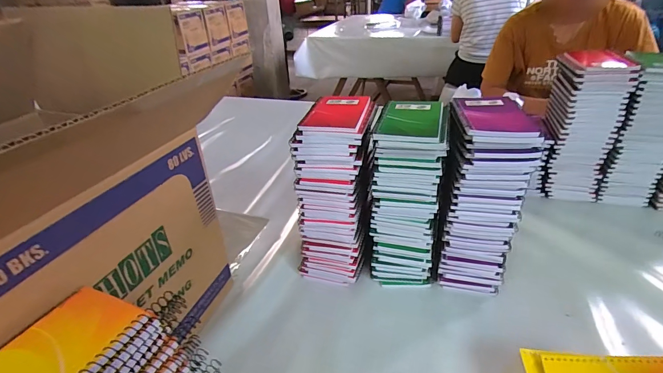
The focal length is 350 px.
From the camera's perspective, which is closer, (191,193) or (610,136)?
(191,193)

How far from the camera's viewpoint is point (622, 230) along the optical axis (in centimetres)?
67.4

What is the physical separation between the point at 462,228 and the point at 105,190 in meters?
0.45

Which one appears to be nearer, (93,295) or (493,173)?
(93,295)

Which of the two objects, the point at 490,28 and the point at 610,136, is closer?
the point at 610,136

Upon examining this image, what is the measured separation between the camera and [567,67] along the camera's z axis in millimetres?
680

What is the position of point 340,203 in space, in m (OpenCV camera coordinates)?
(0.014, 0.026, 0.529)

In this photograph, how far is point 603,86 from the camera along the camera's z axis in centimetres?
63.8

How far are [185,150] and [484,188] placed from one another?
1.298 ft

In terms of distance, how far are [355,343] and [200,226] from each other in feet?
0.91

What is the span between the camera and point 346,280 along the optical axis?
0.59m

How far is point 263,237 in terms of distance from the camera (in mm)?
710

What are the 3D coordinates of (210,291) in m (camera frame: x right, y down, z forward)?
(-0.186, 0.161, 0.543)

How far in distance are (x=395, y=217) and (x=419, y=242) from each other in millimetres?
54

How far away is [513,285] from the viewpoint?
574 millimetres

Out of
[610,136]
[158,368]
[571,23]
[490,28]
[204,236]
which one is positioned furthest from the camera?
[490,28]

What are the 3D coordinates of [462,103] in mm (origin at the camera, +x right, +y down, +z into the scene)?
(189, -120, 510)

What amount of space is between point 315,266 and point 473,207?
269mm

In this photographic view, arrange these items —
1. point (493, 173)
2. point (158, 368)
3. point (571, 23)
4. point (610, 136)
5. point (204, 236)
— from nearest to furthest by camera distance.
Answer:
point (158, 368), point (493, 173), point (204, 236), point (610, 136), point (571, 23)

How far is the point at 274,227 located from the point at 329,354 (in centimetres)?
30.7

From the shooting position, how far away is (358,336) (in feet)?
1.68

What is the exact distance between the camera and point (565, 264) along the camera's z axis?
607mm

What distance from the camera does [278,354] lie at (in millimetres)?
492
